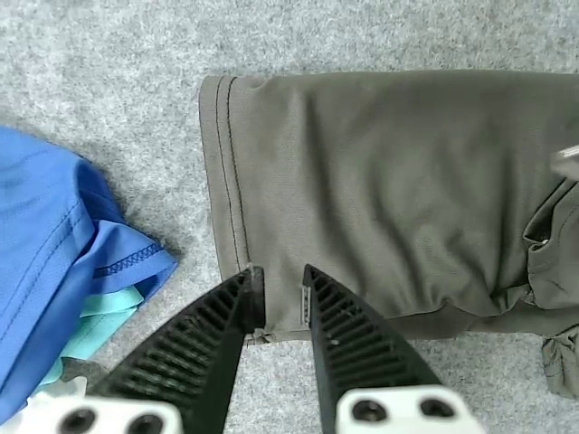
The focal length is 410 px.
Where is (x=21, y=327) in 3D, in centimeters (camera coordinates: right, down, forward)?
(-12.4, 5.6, 20.0)

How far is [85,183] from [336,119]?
14.8cm

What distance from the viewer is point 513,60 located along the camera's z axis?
9.22 inches

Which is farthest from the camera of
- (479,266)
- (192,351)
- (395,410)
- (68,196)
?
(479,266)

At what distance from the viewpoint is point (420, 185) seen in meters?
0.25

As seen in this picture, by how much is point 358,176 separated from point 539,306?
143 millimetres

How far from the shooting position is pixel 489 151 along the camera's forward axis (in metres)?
0.24

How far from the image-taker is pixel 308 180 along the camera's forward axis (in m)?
0.25

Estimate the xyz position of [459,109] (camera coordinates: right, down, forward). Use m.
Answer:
(0.104, -0.059, 0.238)

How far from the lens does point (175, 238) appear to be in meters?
0.26

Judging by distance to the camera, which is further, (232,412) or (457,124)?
(232,412)

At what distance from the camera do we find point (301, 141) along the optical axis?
0.800ft

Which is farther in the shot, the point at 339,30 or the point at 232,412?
the point at 232,412

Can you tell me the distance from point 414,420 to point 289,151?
0.19 metres

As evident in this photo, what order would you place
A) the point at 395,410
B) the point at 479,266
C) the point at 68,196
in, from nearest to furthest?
1. the point at 395,410
2. the point at 68,196
3. the point at 479,266

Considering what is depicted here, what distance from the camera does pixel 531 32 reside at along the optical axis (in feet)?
0.76

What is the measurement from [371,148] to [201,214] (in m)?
0.11

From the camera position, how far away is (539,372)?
0.892 ft

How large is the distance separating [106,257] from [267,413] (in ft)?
0.50

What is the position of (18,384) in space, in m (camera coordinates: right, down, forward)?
(-0.127, 0.085, 0.202)

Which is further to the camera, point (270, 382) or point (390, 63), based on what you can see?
point (270, 382)

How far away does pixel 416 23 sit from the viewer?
0.758 ft

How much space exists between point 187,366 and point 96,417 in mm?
21
